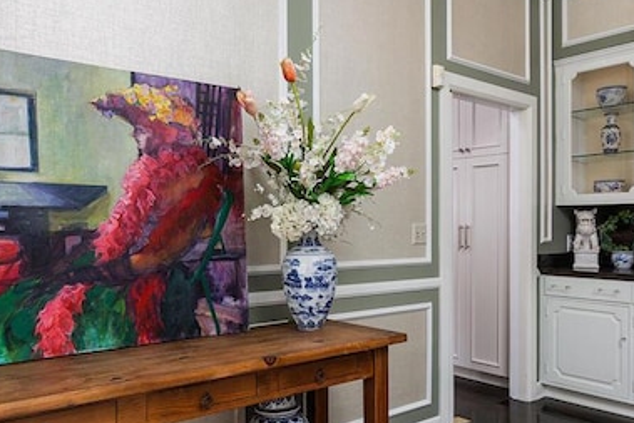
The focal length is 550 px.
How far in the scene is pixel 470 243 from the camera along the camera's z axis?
4507 mm

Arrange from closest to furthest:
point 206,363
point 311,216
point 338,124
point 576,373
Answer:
point 206,363 < point 311,216 < point 338,124 < point 576,373

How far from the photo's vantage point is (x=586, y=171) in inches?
161

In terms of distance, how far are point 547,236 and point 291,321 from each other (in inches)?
96.6

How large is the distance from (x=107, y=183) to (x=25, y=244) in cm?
35

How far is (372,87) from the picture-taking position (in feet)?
9.80

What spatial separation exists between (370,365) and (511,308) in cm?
225

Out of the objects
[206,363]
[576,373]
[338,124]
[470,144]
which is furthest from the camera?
[470,144]

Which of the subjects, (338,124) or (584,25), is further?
(584,25)

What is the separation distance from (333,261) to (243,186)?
52 centimetres

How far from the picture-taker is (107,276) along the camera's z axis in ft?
6.65

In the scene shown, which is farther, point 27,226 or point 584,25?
point 584,25

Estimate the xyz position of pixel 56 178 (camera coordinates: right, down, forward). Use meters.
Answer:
(-0.90, -0.11, 1.95)

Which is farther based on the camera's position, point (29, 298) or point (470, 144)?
point (470, 144)

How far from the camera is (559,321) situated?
3.91 metres

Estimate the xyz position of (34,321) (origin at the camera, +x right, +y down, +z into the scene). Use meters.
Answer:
(-0.93, 0.37, 1.85)

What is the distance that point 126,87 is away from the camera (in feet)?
6.92

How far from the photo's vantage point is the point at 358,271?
115 inches

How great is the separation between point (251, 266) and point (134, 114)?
0.82 m

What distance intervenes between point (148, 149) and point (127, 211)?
0.25 meters

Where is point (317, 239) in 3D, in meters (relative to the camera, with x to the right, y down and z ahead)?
(0.00, 0.12, 2.32)

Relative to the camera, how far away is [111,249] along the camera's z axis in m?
2.05

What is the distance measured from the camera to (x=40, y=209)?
1.92 meters
